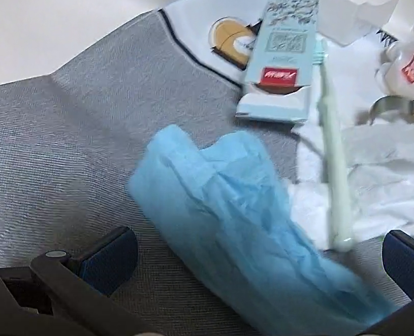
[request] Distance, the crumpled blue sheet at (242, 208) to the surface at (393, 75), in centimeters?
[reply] Roughly 19.3 cm
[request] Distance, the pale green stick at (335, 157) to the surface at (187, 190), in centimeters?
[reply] Roughly 9.1 cm
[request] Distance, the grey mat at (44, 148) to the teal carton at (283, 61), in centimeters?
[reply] Roughly 14.6 cm
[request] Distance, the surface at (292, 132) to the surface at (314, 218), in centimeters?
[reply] Roughly 6.3 cm
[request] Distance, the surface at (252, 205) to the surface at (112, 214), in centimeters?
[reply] Roughly 6.1 cm
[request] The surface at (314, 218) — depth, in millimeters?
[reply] Roughly 182 mm
